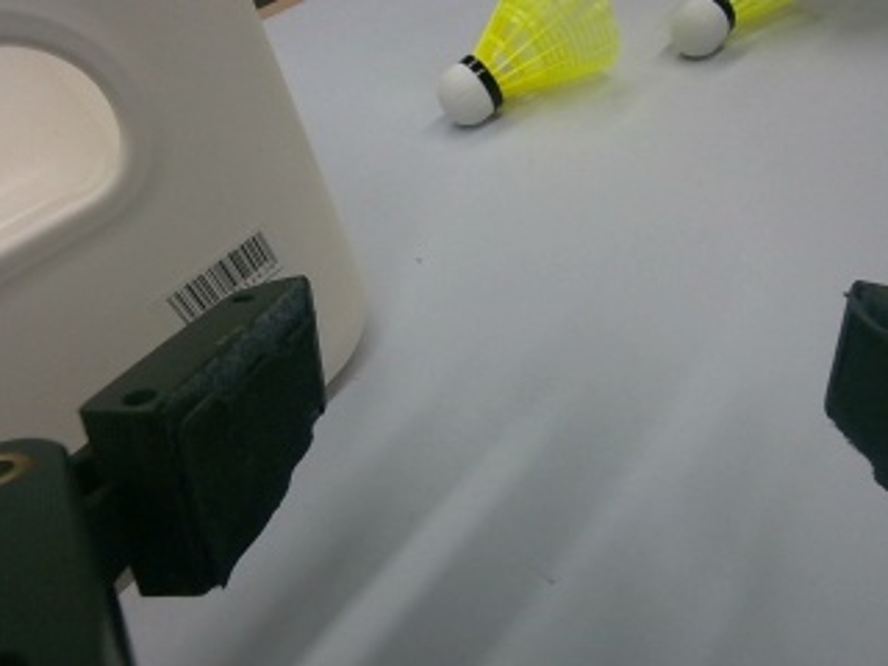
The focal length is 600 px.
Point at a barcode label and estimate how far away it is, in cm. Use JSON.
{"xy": [248, 267], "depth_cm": 13.3}
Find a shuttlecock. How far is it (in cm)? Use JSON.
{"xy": [550, 37], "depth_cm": 26.7}
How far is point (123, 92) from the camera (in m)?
0.102
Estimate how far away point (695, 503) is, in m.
0.143
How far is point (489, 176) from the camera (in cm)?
25.1
